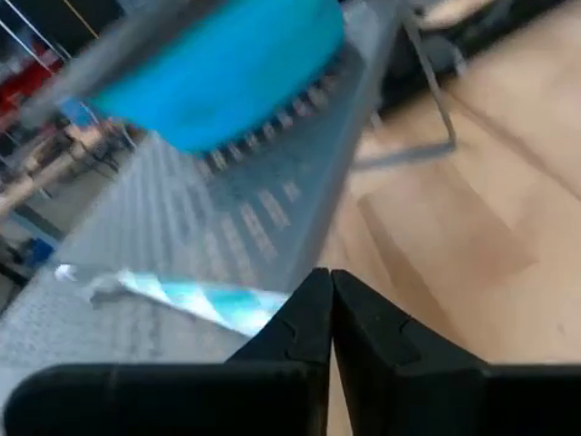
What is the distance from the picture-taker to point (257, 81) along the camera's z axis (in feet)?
0.644

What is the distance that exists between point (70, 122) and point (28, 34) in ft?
8.186

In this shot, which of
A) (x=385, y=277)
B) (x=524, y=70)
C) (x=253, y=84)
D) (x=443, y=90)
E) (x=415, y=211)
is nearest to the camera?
(x=253, y=84)

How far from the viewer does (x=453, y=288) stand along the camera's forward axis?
266 mm

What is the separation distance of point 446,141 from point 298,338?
0.350 m

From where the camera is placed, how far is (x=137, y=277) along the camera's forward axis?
0.193m

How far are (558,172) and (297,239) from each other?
238mm

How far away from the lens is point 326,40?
8.25 inches

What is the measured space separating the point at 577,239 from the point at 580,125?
0.111 meters

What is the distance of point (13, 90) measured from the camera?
12.513ft

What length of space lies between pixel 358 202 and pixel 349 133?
20.3 centimetres

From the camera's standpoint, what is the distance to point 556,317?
219 mm

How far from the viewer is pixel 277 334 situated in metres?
0.068

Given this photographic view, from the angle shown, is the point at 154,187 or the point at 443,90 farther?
the point at 443,90

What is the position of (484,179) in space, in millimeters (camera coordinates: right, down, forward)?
(158, -31, 314)

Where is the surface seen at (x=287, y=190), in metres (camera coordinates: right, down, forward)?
(-0.001, -0.012, 0.175)

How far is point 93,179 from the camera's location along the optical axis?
3.739 metres

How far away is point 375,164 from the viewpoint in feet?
1.327

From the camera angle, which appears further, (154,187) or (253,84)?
(154,187)

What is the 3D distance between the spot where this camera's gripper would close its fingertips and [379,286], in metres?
0.203

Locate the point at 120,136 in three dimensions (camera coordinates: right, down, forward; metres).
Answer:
(-0.748, -0.360, 1.734)

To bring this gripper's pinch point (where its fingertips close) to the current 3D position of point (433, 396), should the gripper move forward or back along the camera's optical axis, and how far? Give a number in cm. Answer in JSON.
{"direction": "back", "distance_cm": 6.5}

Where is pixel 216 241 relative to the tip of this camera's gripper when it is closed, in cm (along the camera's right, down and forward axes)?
(-4.5, -0.9, 6.9)

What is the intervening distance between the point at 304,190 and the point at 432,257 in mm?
166

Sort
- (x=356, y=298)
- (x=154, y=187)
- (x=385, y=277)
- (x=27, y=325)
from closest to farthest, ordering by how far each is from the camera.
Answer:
1. (x=356, y=298)
2. (x=27, y=325)
3. (x=154, y=187)
4. (x=385, y=277)

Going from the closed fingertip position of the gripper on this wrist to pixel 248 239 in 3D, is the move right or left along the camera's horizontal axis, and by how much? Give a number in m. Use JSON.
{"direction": "left", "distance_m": 0.029}

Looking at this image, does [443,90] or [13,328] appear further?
[443,90]
